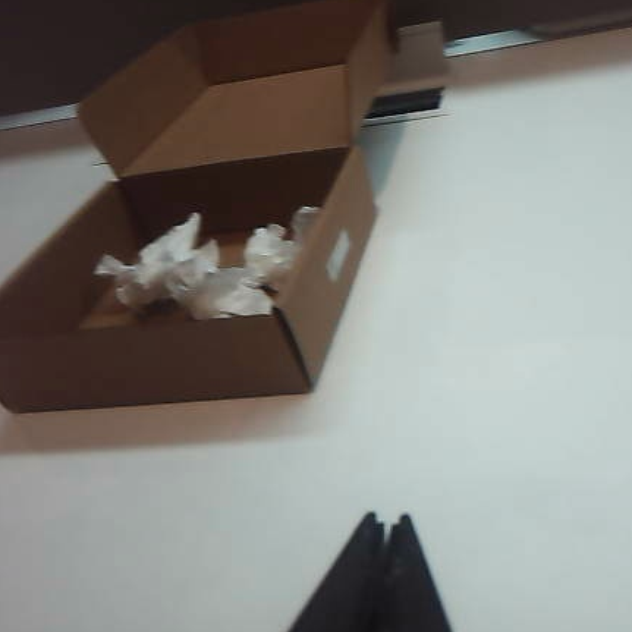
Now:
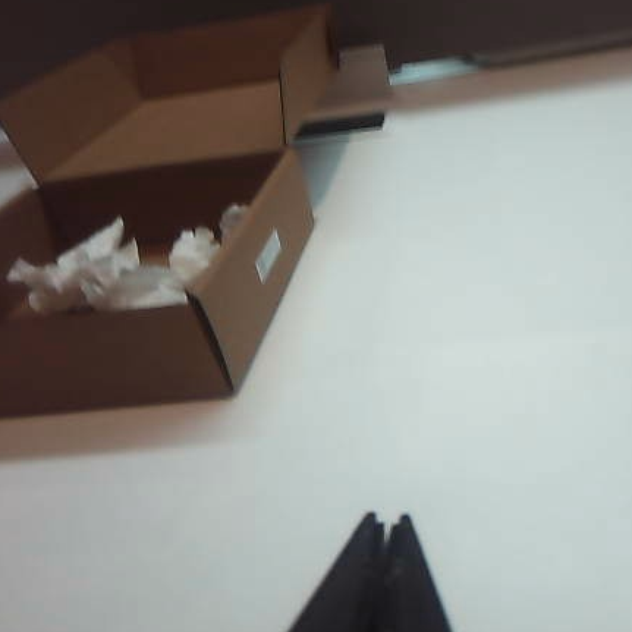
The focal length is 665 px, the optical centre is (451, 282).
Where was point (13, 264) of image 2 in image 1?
[100, 260]
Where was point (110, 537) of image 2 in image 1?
[210, 528]
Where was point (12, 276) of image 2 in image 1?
[100, 271]
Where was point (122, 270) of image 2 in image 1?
[205, 272]
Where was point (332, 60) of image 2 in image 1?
[392, 47]
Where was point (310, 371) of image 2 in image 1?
[380, 371]
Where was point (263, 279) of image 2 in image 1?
[333, 279]
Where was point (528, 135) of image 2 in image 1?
[587, 118]
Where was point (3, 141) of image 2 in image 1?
[75, 118]
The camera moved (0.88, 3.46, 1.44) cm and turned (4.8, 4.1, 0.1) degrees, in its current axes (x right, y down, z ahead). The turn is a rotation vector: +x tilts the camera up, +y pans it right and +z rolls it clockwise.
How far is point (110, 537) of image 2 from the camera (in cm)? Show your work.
Same point in image 1: (210, 528)
Lens distortion: small
Corrected for the turn = (210, 528) rotated by (-4.8, -4.1, -0.1) degrees = (145, 603)
Disparity in y = 603 - 537 = 66 px
Pixels from centre = 603 - 282 = 321 px
Depth = (focal length * move down - pixels from centre * move ahead) / disparity = (665 * 3.46 - 321 * 1.44) / 66 = (2300.9 - 462.24) / 66 = 1838.66 / 66 = 27.9 cm
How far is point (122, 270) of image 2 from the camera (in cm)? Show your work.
Same point in image 1: (205, 272)
Lens distortion: small
Corrected for the turn = (205, 272) rotated by (-4.8, -4.1, -0.1) degrees = (149, 329)
Disparity in y = 329 - 270 = 59 px
Pixels from centre = 329 - 282 = 47 px
Depth = (focal length * move down - pixels from centre * move ahead) / disparity = (665 * 3.46 - 47 * 1.44) / 59 = (2300.9 - 67.68) / 59 = 2233.22 / 59 = 37.9 cm
